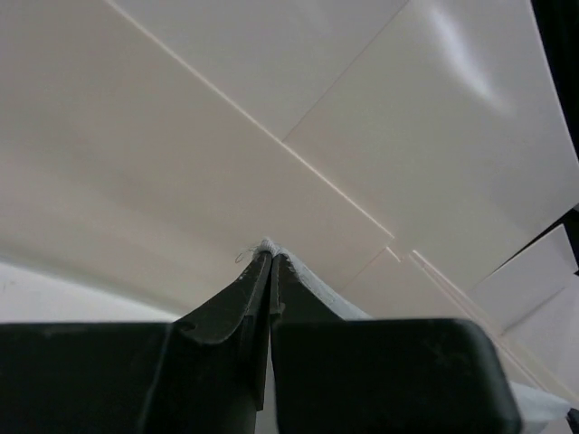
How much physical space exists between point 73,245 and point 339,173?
640 millimetres

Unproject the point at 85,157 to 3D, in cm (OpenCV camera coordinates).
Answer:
(-37.4, -12.2, 66.4)

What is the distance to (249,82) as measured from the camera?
2.290ft

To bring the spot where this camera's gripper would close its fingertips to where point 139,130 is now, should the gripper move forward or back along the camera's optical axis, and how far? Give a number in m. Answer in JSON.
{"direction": "forward", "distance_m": 0.516}

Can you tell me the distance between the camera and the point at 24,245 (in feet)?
2.395

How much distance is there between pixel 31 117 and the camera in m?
0.595

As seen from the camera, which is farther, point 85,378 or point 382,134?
point 382,134

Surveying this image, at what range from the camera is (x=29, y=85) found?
0.568m

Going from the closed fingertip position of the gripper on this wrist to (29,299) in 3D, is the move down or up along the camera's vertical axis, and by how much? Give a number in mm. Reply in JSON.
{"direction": "down", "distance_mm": 135}

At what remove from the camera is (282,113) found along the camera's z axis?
2.487 feet

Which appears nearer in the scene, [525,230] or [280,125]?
[280,125]

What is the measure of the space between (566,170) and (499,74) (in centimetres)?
55.8

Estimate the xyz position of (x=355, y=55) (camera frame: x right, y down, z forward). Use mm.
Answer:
(154, -350, 738)

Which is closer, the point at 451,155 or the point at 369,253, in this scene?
the point at 451,155

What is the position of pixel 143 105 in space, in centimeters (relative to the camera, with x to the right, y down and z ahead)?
(-25.5, -21.4, 64.2)

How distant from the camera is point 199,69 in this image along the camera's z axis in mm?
652

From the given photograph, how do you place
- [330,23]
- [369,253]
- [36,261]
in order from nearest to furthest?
[330,23], [36,261], [369,253]

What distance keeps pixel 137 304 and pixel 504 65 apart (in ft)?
3.577

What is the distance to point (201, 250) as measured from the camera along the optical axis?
0.889 m

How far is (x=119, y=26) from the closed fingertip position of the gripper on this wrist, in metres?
0.596

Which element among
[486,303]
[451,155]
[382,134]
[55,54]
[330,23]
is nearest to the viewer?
[55,54]

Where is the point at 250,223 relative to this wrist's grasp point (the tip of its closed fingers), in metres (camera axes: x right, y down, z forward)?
(-0.077, -0.012, 0.736)

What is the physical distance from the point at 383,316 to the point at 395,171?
425 mm

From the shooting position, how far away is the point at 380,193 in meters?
0.974

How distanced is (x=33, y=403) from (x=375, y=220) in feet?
3.437

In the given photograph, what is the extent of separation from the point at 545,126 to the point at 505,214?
32.3cm

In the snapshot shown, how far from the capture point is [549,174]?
3.835ft
